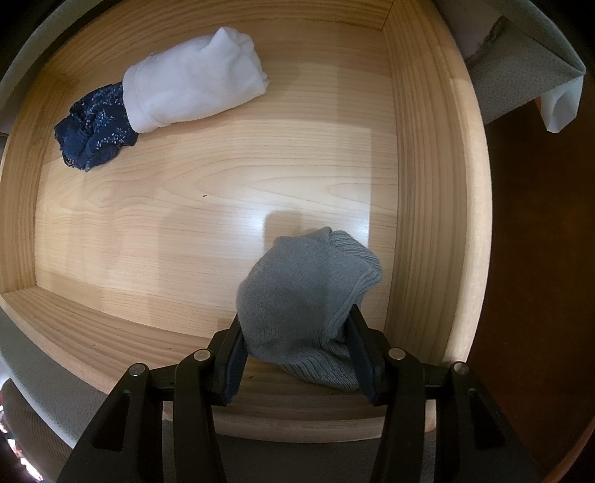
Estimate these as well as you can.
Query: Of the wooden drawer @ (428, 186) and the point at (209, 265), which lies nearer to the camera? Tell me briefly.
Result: The wooden drawer @ (428, 186), I think.
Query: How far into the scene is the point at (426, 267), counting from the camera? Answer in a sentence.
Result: I'd estimate 0.108 meters.
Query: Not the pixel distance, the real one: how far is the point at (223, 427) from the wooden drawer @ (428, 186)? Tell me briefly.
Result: Somewhere around 0.162 meters.
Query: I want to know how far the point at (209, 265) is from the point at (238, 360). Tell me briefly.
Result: Around 0.092 meters.
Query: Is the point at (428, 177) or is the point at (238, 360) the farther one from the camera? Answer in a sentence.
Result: The more distant is the point at (428, 177).
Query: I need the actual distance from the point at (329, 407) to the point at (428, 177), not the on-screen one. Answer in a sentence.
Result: It's about 0.132 meters.
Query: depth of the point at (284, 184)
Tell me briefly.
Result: Roughly 0.150 meters from the viewpoint.
